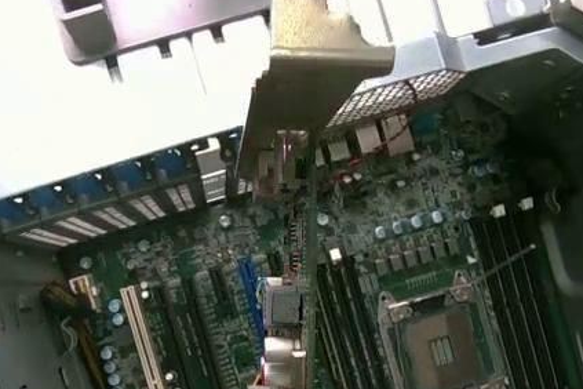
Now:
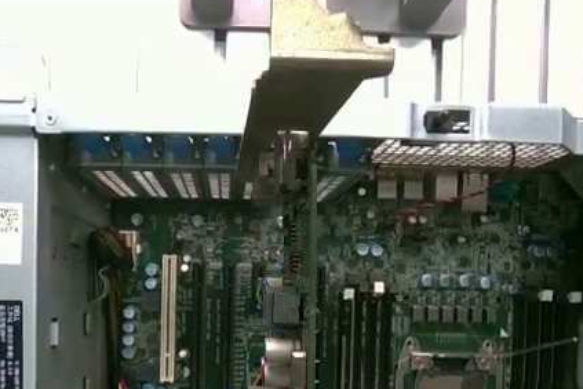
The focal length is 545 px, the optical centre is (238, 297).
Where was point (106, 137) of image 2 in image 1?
[17, 199]
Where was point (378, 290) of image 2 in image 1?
[335, 257]
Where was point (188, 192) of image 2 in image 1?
[123, 222]
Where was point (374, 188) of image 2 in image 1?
hidden
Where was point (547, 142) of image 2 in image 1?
[433, 70]
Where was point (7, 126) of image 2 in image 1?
out of view
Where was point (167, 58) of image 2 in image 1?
[68, 100]
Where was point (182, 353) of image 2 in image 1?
[169, 376]
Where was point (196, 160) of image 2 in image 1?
[110, 193]
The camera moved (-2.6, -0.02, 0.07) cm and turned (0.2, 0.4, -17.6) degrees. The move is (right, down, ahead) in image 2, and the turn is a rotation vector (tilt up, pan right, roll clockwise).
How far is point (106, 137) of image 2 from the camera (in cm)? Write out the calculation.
Same point in image 1: (17, 199)
Lens distortion: small
Without the rotation = (17, 199) rotated by (-0.2, -0.4, 17.6) degrees = (53, 138)
Disparity in x = 53 − 106 = -53 px
Pixels from centre = 53 − 238 = -185 px
Depth = (focal length × move right − pixels from centre × move ahead) / disparity = (545 × (-2.6) − (-185) × 0.07) / (-53) = (-1417 − (-12.95)) / (-53) = -1404.05 / (-53) = 26.5 cm
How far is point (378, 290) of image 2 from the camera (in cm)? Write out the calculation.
Same point in image 1: (335, 257)
Lens distortion: small
Without the rotation = (335, 257) rotated by (-0.2, -0.4, 17.6) degrees = (338, 290)
Disparity in x = 338 − 378 = -40 px
Pixels from centre = 338 − 238 = 100 px
Depth = (focal length × move right − pixels from centre × move ahead) / disparity = (545 × (-2.6) − 100 × 0.07) / (-40) = (-1417 − 7) / (-40) = -1424 / (-40) = 35.6 cm
